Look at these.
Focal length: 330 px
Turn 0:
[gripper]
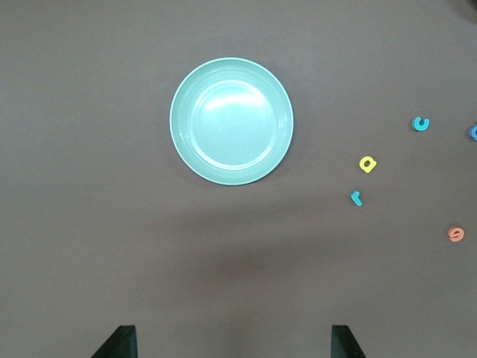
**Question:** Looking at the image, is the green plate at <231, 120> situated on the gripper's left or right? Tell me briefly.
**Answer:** Left, as far as I can tell.

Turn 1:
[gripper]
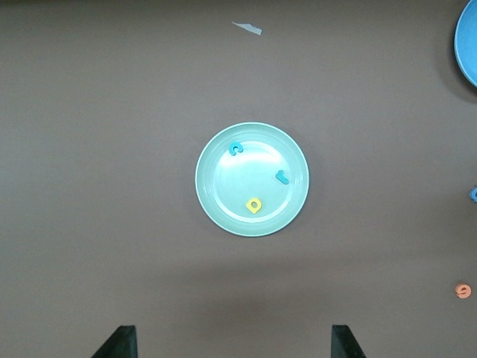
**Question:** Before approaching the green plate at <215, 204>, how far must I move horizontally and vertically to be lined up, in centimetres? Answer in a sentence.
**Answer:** 6.2 centimeters left and 3.1 centimeters up should do it.

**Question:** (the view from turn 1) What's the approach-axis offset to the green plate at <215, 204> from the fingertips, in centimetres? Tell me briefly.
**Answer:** About 42.6 centimeters along the axis.

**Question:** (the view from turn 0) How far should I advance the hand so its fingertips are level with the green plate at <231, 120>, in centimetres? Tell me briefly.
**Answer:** 39.1 centimeters.

